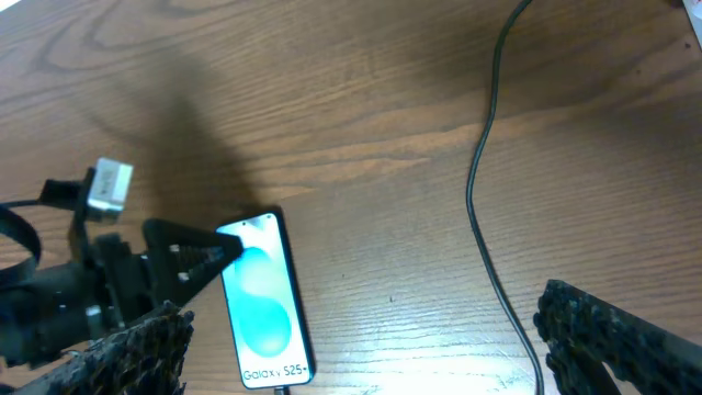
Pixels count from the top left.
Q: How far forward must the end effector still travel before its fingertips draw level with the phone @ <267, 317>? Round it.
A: About 18 centimetres.
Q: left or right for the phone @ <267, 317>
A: It's left for the phone @ <267, 317>.
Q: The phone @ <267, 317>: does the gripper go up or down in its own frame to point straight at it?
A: Go down.
